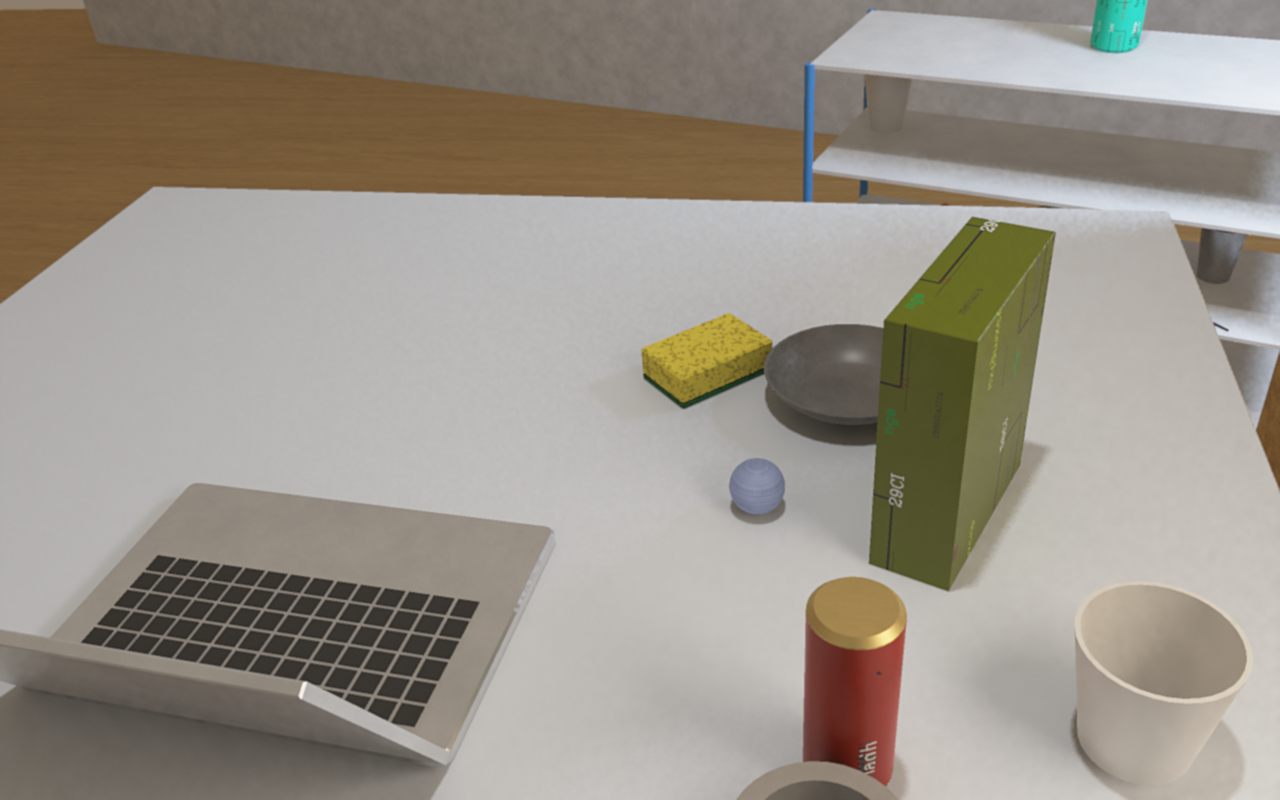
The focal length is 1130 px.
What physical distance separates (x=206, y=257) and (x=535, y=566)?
70.8cm

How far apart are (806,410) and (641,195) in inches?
100.46

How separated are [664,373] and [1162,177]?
3.537 feet

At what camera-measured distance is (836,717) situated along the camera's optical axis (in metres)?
0.62

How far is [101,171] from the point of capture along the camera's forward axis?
3862 mm

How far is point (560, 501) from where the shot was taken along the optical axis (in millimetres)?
901

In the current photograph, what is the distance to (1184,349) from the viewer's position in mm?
1018

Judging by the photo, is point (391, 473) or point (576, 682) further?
point (391, 473)

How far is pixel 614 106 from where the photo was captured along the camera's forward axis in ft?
13.23

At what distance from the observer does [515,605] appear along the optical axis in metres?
0.79

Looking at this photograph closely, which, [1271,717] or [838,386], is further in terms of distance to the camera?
[838,386]

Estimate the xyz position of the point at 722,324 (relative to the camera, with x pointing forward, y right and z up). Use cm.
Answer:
(104.4, 7.6, 7.0)

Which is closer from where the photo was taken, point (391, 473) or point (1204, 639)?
point (1204, 639)

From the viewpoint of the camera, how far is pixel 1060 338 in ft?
3.44

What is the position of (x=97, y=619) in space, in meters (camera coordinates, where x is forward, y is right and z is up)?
(0.809, -0.387, -0.157)

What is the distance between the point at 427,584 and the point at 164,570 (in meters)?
0.20

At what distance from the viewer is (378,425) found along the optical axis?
100.6 centimetres
